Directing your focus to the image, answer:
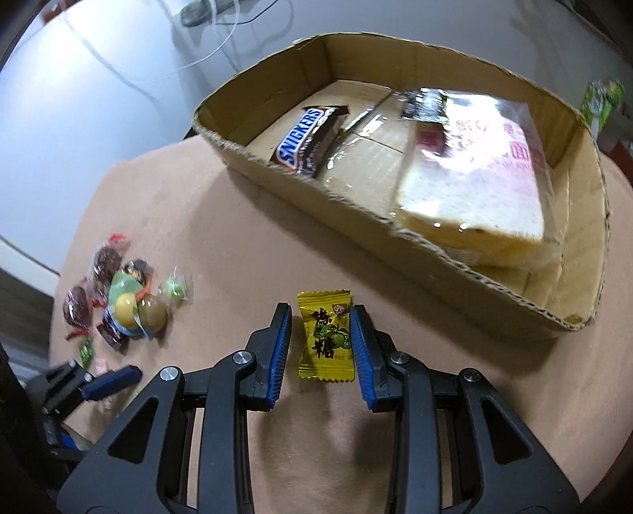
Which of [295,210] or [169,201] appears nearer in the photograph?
[295,210]

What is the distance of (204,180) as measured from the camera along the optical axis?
7.93 inches

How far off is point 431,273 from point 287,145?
12.0 cm

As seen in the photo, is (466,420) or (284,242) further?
(284,242)

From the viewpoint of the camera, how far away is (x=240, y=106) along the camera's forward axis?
17.7cm

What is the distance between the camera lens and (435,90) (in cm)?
11.7

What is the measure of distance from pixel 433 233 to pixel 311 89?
20.7 centimetres

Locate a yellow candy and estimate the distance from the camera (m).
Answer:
(326, 336), 0.117 m

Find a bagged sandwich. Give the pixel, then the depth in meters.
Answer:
(475, 178), 0.098 meters

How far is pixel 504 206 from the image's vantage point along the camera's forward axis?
8.8 centimetres

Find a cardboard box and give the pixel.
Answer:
(356,233)

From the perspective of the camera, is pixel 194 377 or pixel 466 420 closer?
pixel 466 420

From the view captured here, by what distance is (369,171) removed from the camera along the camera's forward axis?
159 mm

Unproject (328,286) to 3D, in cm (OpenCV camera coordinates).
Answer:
(0.6, 2.0, 13.6)

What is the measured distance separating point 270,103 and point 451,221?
0.628 feet

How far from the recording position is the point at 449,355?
0.104 metres

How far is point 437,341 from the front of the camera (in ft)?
0.358

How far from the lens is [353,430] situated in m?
0.098

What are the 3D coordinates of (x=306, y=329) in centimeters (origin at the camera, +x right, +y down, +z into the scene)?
(-0.6, 4.1, 12.2)

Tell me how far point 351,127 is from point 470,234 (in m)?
0.134
